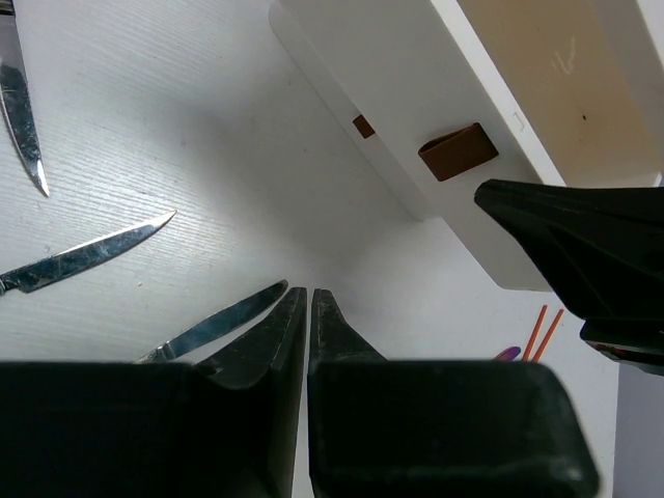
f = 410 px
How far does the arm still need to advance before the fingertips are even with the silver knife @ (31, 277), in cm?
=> 7.4 cm
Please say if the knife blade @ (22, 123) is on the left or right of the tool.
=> left
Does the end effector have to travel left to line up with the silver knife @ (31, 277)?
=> yes
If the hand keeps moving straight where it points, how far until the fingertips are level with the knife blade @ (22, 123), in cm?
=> 15.5 cm
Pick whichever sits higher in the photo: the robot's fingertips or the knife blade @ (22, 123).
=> the knife blade @ (22, 123)
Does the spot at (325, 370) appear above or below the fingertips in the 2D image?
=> below
